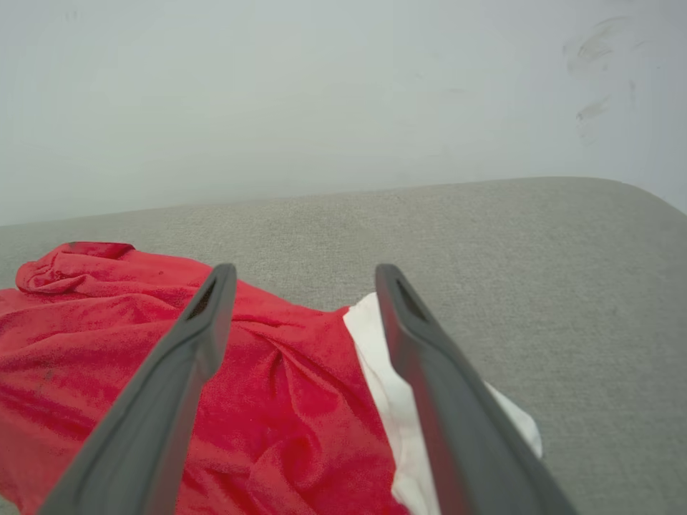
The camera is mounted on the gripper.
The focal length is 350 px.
What's the depth of the point at <335, 249> in this frame (cm)? A rough figure will do.
Answer: Estimated at 33 cm.
What's the camera depth reading for the point at <589, 158> (cm)? A rough figure will do.
Answer: It's about 58 cm away.
whether the point at <238, 208> is farther from the viewer than the point at <403, 241>
Write 1 for yes and 0 for no.
Answer: 1
Determine whether the point at <622, 269> is positioned farther from the camera than the point at <311, 202>. Write 1 for yes and 0 for no.
Answer: 0
Work out how far the point at <232, 51> is from the camera's viewpoint. Give it in cm. A rough figure will do.
Answer: Depth: 48 cm.
So how far is the point at <232, 51> from the point at <335, 249> (cm)? A rough figure will do.
Answer: Straight line: 36 cm.
